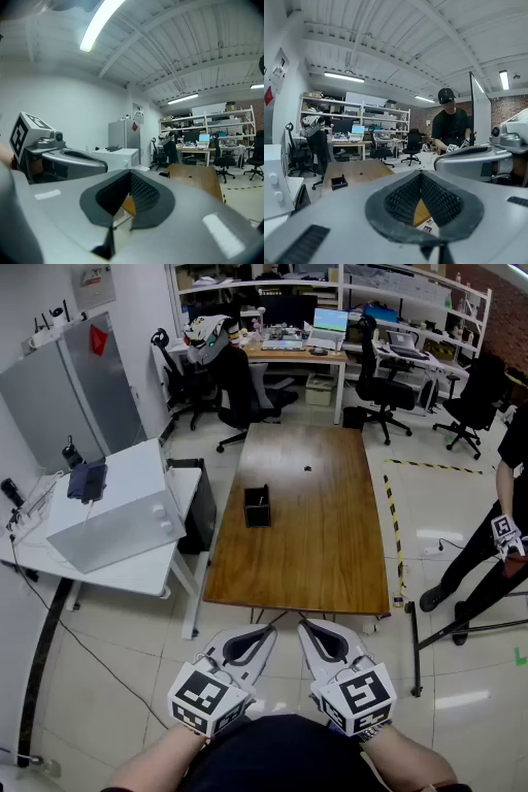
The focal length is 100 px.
How far is the point at <369, 64> from me, looking through this camera? Roughly is fine.
Answer: 2.6 meters
please estimate depth for the point at <486, 84>
Roughly is fine.
Answer: 2.1 meters
So how far away from us is the point at <503, 134> in this picture? Roughly is fine.
Answer: 0.1 meters
Roughly how far is the point at <504, 171> from the point at <334, 123> in the actual scene? Roughly is fine.
Answer: 3.2 meters
Which of the point at <413, 78> or the point at <504, 171> is the shorter distance from the camera?
Answer: the point at <504, 171>
In three-dimensional space, how far apart are the point at <503, 134> and the point at <369, 64>? Roughly is fine.
Answer: 3.3 meters
